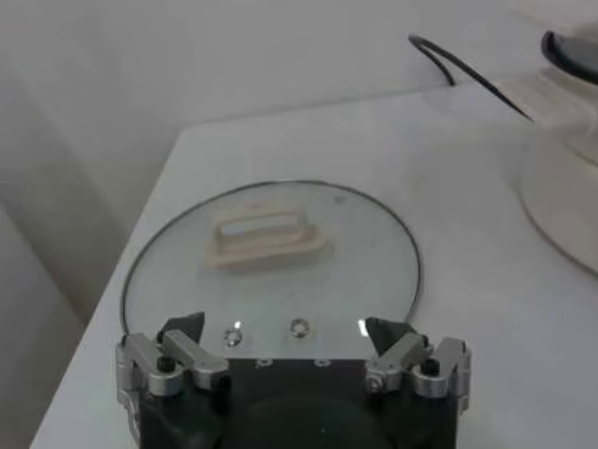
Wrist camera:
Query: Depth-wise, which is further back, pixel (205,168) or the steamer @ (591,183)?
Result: pixel (205,168)
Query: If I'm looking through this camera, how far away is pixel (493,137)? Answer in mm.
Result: approximately 531 millimetres
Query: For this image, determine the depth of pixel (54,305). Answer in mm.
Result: approximately 703 millimetres
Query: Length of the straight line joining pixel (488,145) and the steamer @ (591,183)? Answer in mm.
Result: approximately 212 millimetres
